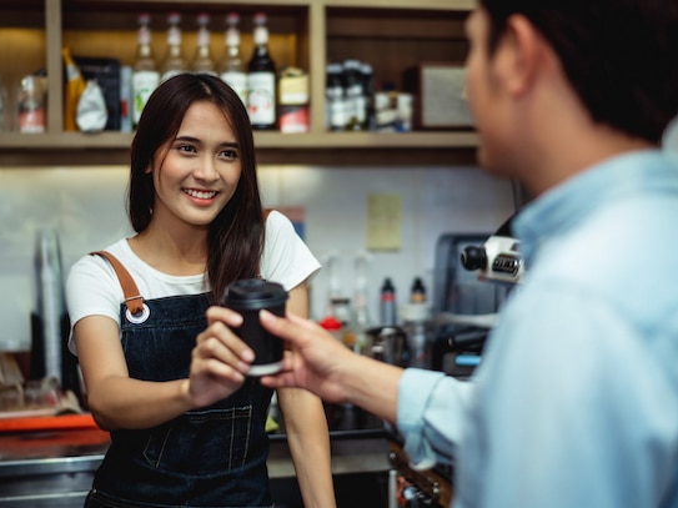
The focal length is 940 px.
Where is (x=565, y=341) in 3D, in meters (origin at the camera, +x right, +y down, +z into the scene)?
(0.17, 0.07, 0.71)

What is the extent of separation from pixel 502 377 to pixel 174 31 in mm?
2296

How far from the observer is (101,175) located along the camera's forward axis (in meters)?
2.97

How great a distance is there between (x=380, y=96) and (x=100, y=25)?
896mm

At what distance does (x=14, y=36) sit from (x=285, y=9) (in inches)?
33.2

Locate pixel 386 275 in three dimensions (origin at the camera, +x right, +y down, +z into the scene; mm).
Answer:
(161, 72, 3183)

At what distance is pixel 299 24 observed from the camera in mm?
2954

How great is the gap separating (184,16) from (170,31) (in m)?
0.15

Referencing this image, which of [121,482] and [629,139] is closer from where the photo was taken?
[629,139]

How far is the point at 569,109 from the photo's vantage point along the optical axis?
0.84 m

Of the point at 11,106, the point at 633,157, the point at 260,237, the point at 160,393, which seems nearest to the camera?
the point at 633,157

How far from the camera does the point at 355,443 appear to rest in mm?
2428

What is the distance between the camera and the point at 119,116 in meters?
2.73

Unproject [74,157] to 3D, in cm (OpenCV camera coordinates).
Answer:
(-81, -30, 288)

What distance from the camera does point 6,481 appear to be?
2.26m

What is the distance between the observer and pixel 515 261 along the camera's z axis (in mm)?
2220

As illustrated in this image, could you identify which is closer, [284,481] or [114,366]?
[114,366]

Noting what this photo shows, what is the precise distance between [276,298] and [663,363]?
60cm

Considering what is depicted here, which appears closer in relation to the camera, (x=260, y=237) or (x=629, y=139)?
(x=629, y=139)

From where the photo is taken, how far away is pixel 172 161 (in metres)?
1.79

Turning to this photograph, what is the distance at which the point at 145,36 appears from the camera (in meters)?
2.81

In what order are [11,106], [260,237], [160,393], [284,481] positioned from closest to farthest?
[160,393] → [260,237] → [284,481] → [11,106]

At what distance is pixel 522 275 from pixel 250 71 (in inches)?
45.2
